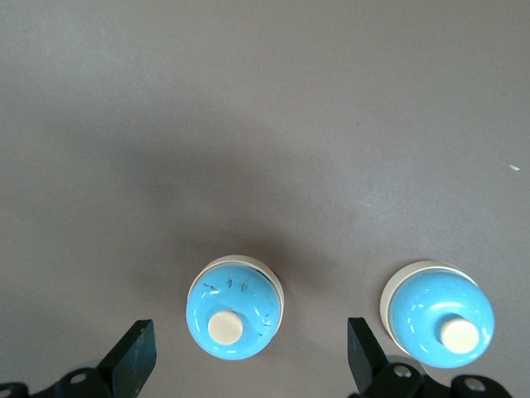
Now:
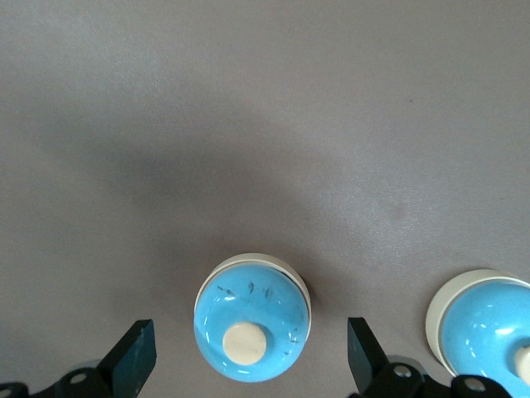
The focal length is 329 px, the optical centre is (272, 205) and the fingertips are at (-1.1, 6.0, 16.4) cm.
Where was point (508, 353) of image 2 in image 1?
[436, 327]
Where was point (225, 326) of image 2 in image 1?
[210, 314]
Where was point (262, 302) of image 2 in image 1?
[239, 294]
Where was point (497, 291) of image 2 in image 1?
[432, 278]
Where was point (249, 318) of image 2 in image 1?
[229, 307]
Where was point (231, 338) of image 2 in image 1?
[214, 323]
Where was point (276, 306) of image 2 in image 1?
[250, 297]
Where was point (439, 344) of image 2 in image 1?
[388, 322]
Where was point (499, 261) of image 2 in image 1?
[436, 254]
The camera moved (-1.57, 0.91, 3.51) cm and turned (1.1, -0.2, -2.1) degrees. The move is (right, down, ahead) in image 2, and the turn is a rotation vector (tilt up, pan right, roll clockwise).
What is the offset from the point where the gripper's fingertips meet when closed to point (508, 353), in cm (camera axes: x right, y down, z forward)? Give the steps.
Same point in image 1: (436, 327)
Lens distortion: small
With the camera's turn undone = (436, 327) rotated by (-1.1, 0.2, 2.1) degrees = (434, 340)
Parallax in x = 434 - 508 = -74 px
Pixels from centre = 434 - 272 = 162 px
Depth = (focal length * move right - pixels from centre * move ahead) / parallax = (329 * (-1.57) - 162 * 3.51) / (-74) = (-516.53 - 568.62) / (-74) = -1085.15 / (-74) = 14.7 cm
Right of the camera ~ 10.7 cm
Down from the camera ~ 6.7 cm
From the fingertips = (right, down, depth) - fingertips = (10.7, 6.7, 14.7) - (-1.1, 6.0, 16.4) = (11.8, 0.7, -1.7) cm
Is that point where the fingertips would close? no
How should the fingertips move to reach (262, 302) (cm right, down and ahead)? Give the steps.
Same point in image 1: (239, 294)
Lens distortion: small
With the camera's turn undone = (239, 294) rotated by (-1.1, 0.2, 2.1) degrees = (237, 300)
Parallax in x = 237 - 262 = -25 px
Pixels from centre = 237 - 272 = -35 px
Depth = (focal length * move right - pixels from centre * move ahead) / parallax = (329 * (-1.57) - (-35) * 3.51) / (-25) = (-516.53 - (-122.85)) / (-25) = -393.68 / (-25) = 15.7 cm
Right of the camera = (x - centre x) * depth / focal length = (262 - 272) * 15.7 / 329 = -0.5 cm
Down from the camera = (y - centre y) * depth / focal length = (302 - 205) * 15.7 / 329 = 4.6 cm
From the fingertips = (right, down, depth) - fingertips = (-0.5, 4.6, 15.7) - (-1.1, 6.0, 16.4) = (0.6, -1.4, -0.7) cm
Is that point where the fingertips would close? maybe
